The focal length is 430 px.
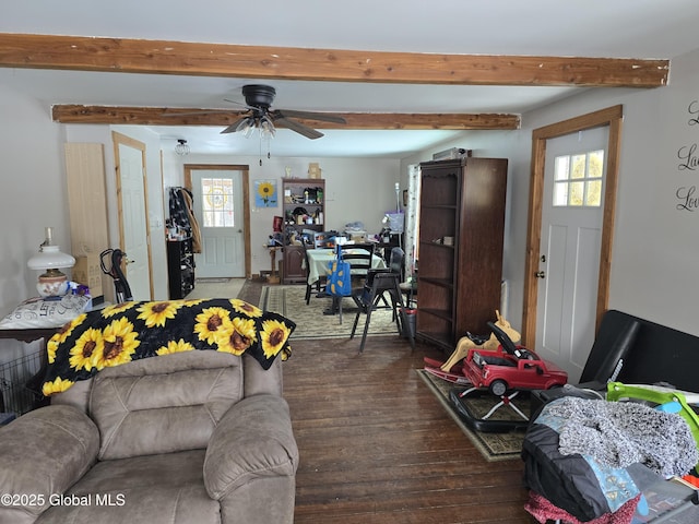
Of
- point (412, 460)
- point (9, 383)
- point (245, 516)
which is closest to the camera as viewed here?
point (245, 516)

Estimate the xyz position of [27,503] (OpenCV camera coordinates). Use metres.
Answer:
(-1.01, 0.76, 1.34)

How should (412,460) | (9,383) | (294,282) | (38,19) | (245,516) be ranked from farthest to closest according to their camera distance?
(294,282) > (9,383) > (412,460) > (38,19) > (245,516)

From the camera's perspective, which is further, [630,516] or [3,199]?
[3,199]

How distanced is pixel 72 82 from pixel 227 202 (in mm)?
4872

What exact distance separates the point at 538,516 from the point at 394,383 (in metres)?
1.76

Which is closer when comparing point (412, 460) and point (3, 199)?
point (412, 460)

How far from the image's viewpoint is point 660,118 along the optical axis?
8.14 ft

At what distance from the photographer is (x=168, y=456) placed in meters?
1.75

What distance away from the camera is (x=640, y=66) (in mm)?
2434

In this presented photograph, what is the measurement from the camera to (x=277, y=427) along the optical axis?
163 centimetres

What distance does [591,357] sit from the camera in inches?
111

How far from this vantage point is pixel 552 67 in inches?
95.9

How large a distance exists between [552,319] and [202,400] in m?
2.87

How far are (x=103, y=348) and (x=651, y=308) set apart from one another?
2982mm

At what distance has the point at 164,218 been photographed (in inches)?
225

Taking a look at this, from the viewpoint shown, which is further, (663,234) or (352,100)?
(352,100)

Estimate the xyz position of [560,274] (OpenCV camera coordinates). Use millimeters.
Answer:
(1696, 101, 3426)

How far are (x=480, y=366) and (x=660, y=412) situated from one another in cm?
139

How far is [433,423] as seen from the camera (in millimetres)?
2795

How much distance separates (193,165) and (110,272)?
4.16m

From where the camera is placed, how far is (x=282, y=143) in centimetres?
597

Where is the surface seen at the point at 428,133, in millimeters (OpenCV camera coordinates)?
(928, -1505, 5004)
